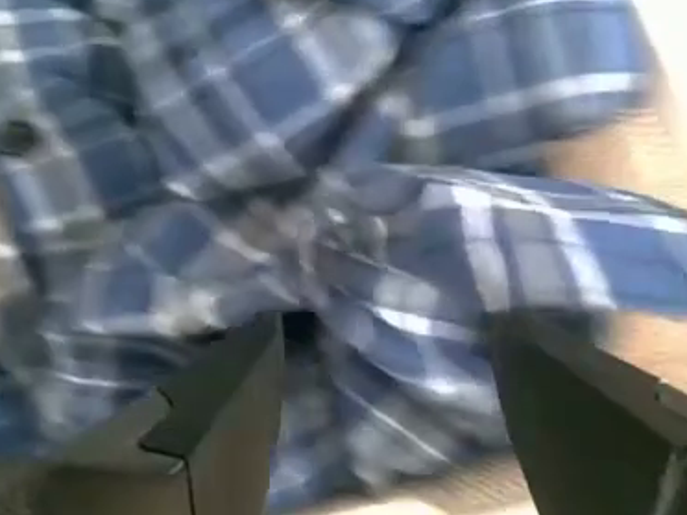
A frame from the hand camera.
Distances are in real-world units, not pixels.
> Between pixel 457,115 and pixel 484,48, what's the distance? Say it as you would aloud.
Two centimetres.
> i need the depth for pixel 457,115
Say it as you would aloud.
Nineteen centimetres.
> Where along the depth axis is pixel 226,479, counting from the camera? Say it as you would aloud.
Seven centimetres.
